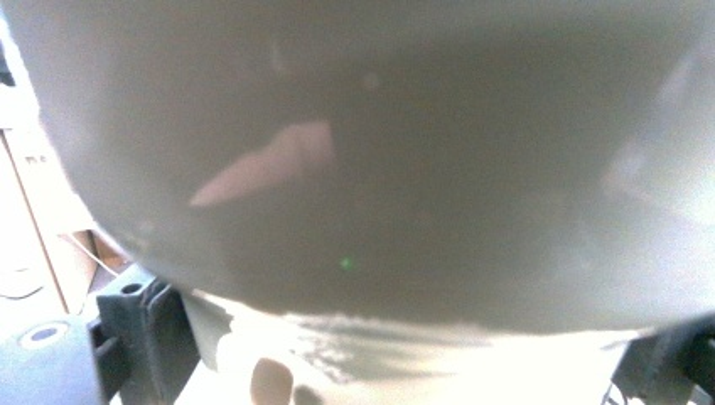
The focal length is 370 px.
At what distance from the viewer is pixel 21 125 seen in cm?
104.7

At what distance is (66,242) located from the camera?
4.193 ft

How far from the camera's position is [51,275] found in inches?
48.44

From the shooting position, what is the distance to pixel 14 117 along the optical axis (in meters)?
1.03

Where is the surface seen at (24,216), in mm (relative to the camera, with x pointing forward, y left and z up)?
(1135, 1041, -44)

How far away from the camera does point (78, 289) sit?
4.434ft

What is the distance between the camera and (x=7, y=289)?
1464 mm

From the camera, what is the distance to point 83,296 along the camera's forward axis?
4.537 ft

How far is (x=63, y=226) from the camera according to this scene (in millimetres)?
1206

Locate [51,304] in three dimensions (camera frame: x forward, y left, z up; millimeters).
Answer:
(1283, 1082, -359)

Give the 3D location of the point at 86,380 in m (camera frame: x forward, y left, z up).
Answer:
(0.057, 0.042, -0.028)

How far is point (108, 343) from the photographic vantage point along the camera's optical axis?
2.69 inches
